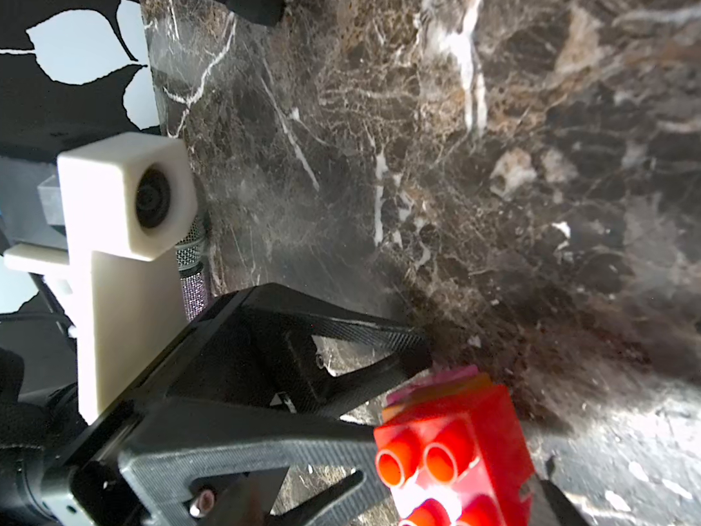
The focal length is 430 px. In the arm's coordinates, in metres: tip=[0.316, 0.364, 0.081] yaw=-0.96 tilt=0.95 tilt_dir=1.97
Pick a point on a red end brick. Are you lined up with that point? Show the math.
Red end brick: at (451, 487)
Where the gripper would land if lowered vertically: (450, 459)
Gap right in the image ≈ 0.001 m
Gap up in the image ≈ -0.007 m
Image right, in the arm's axes = (cos(yaw), sin(yaw)) = (cos(-0.96), sin(-0.96)) = (0.574, -0.819)
Image up, in the arm's axes = (-sin(yaw), cos(yaw)) = (0.819, 0.574)
Move = gap right * image right + gap up * image up = 0.001 * (0.574, -0.819) + (-0.007) * (0.819, 0.574) = (-0.005, -0.005) m
Target = tip + move = (0.316, 0.364) + (-0.005, -0.005) = (0.311, 0.359) m
Length of the move = sqrt((-0.005)^2 + (-0.005)^2) = 0.007 m
Lined up (within 0.02 m)? 0.007 < 0.02, so yes
